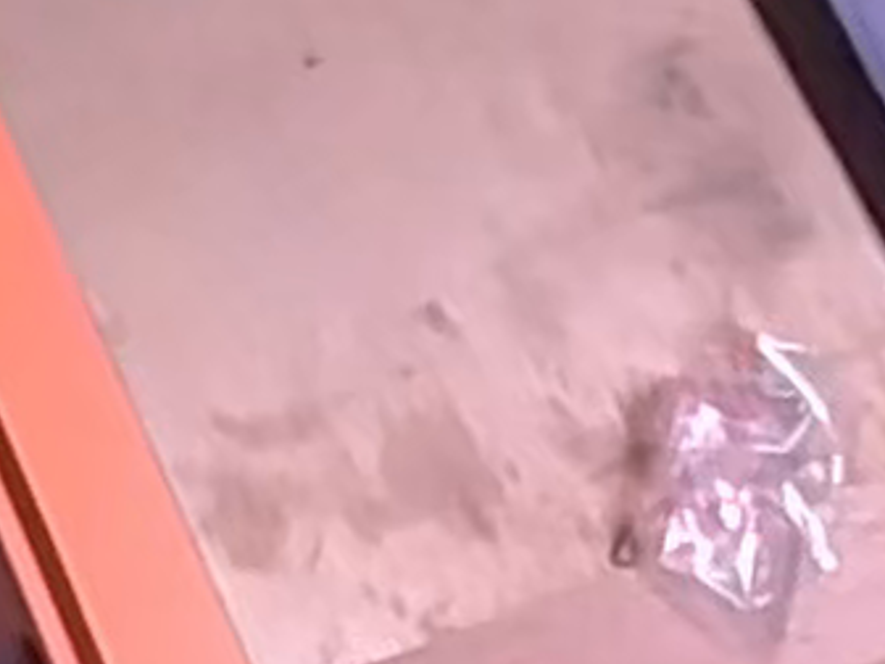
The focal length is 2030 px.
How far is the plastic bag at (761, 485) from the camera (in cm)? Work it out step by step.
Edges: (763, 332), (751, 636)
Actual size ≈ 9.0 cm
Apparent size = sqrt((763 - 751)^2 + (636 - 332)^2) = 304 px
Depth = focal length * actual size / apparent size = 2030 * 9.0 / 304 = 60.1 cm
